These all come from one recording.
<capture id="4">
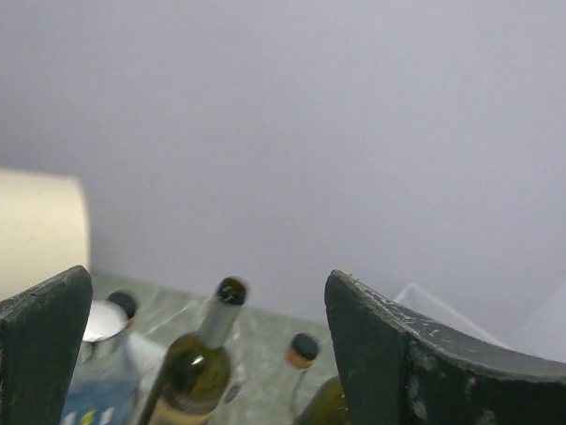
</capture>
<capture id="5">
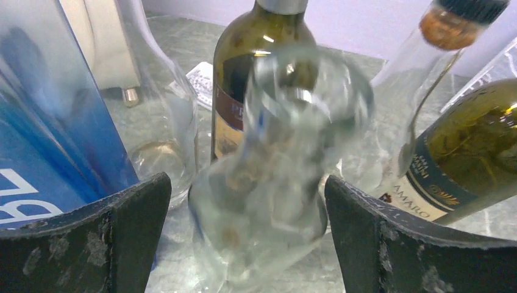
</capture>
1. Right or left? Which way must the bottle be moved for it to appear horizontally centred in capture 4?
right
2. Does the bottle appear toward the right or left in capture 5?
right
